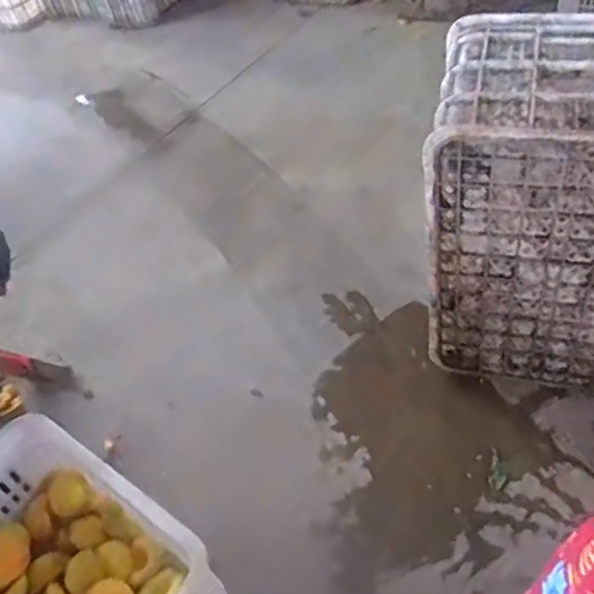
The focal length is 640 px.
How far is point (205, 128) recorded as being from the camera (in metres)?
1.77

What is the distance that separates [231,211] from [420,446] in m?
0.69

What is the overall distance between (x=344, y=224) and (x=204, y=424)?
20.21 inches

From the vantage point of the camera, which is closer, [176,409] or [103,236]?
[176,409]

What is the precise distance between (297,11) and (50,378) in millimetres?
1612

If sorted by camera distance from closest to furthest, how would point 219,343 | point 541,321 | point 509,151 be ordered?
1. point 509,151
2. point 541,321
3. point 219,343

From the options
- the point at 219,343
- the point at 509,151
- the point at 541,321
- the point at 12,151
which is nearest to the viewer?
the point at 509,151

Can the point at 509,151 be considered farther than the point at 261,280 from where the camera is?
No

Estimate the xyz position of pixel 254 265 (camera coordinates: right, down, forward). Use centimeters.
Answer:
(-8.8, -6.7, 137.5)

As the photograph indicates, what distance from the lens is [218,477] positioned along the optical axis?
115.8cm

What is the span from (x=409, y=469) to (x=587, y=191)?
19.82 inches

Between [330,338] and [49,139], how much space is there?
3.040 feet

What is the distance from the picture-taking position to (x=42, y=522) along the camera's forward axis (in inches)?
34.90

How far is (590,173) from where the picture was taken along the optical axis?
0.73m

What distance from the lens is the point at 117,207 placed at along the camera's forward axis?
1.43m

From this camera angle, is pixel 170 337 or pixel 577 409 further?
pixel 170 337

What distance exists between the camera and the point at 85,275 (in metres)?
1.35

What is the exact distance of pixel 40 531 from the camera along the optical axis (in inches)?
34.79

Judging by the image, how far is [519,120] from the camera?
744 millimetres

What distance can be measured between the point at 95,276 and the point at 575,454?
957 millimetres

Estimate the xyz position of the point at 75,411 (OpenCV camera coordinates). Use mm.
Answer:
(-401, 207, 1214)

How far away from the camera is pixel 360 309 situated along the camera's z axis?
1.24m

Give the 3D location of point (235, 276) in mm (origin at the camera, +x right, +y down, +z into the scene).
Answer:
(-129, -44, 1380)
